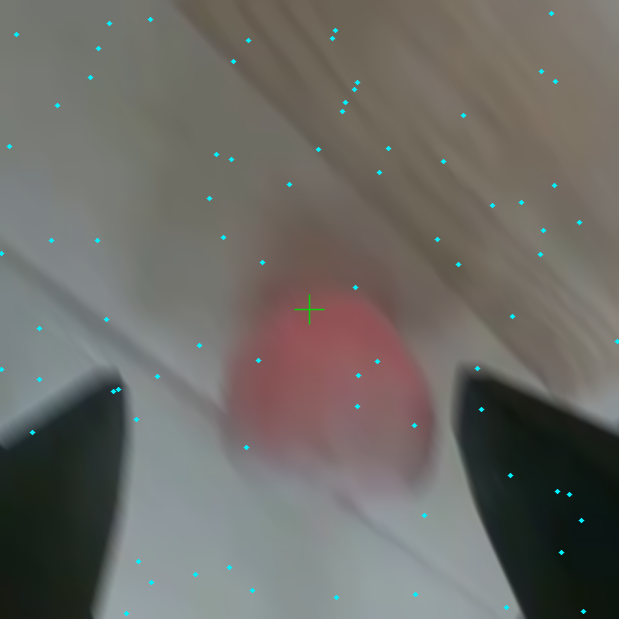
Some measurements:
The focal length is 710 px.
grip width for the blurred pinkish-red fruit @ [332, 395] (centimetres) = 3.1
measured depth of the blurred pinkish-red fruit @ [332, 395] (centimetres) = 10.0
